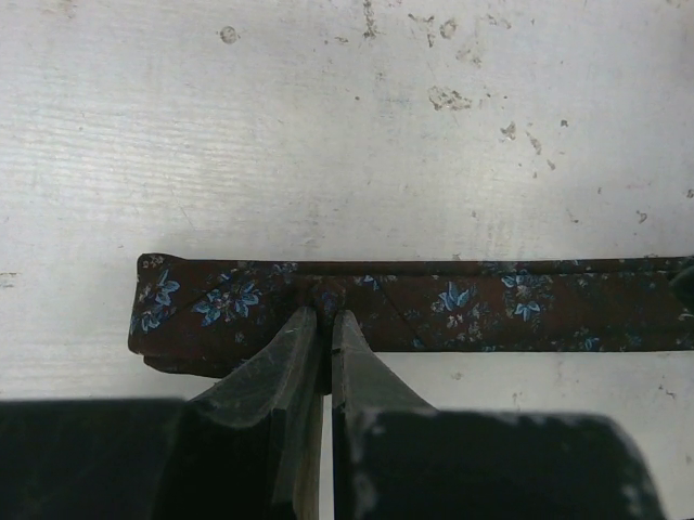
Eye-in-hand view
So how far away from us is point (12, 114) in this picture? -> ~16.9 centimetres
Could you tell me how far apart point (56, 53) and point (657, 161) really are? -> ~29.2 centimetres
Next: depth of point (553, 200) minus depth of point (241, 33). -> ~4.8 centimetres
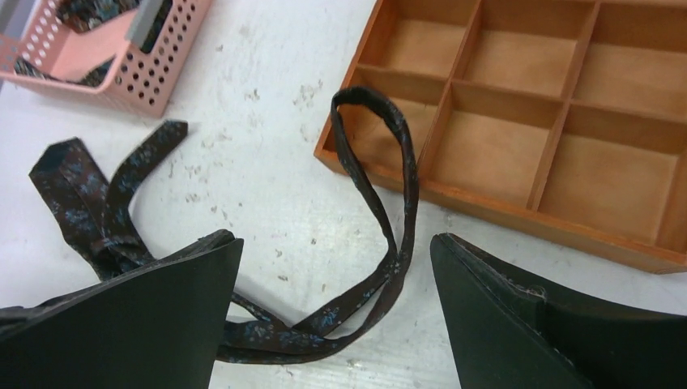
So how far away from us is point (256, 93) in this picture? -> ~40.0 centimetres
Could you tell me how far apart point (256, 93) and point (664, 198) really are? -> ~37.8 centimetres
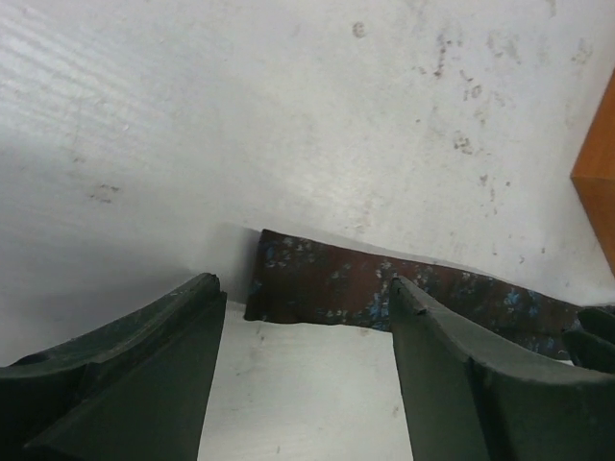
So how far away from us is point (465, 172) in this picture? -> ~25.4 centimetres
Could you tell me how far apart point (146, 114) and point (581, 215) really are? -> ~39.7 centimetres
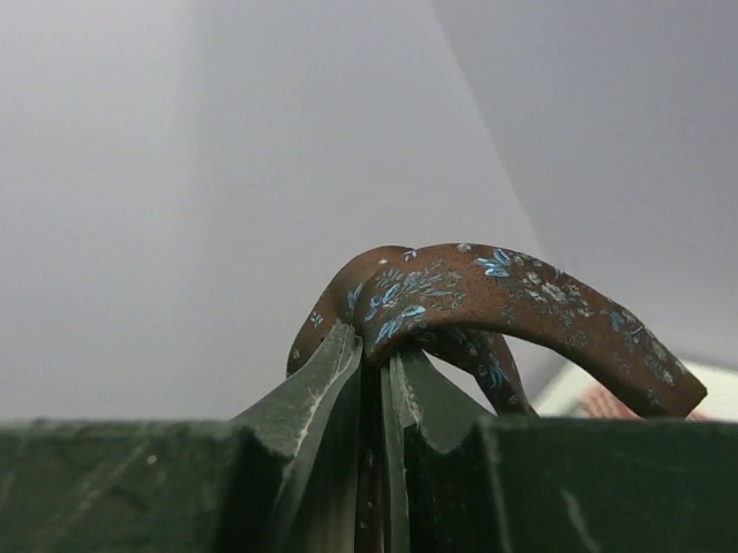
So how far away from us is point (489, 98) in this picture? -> ~79.1 centimetres
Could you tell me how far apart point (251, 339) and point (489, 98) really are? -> ~52.0 centimetres
